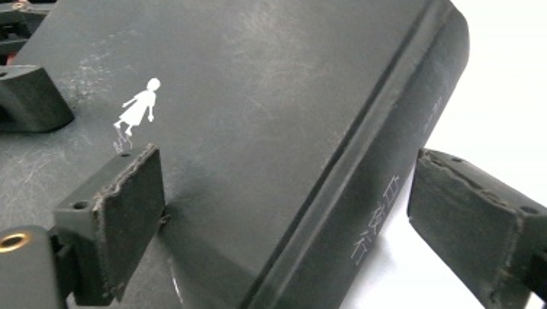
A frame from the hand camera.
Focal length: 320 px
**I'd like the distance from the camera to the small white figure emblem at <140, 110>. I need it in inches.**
4.5 inches

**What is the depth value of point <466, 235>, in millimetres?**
72 millimetres

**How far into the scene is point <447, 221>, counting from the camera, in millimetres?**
78 millimetres

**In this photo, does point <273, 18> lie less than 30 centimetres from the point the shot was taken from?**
yep

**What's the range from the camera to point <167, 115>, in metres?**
0.100 metres

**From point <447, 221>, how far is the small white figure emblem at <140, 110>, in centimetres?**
10.5 centimetres

